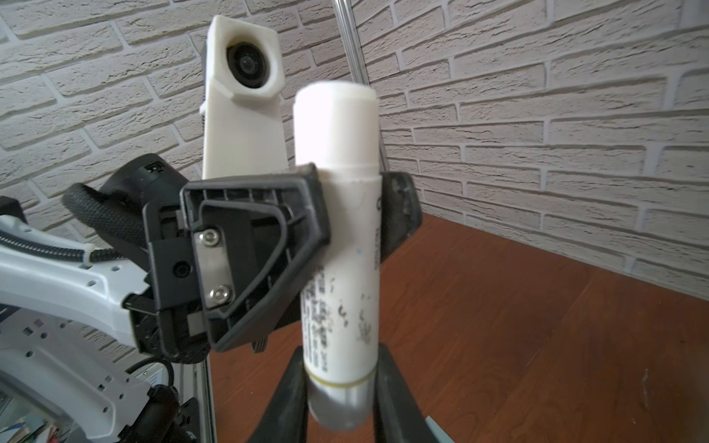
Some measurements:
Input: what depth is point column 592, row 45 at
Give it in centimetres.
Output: 36.5
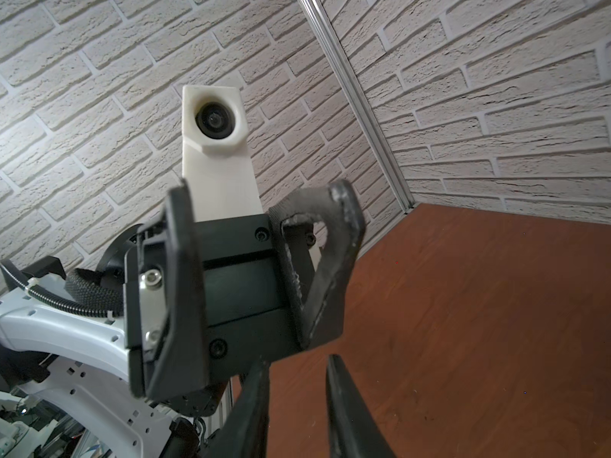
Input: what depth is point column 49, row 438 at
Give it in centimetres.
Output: 92.7
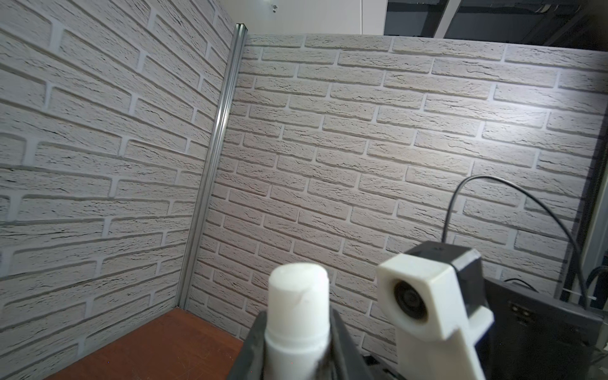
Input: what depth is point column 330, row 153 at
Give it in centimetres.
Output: 64.8
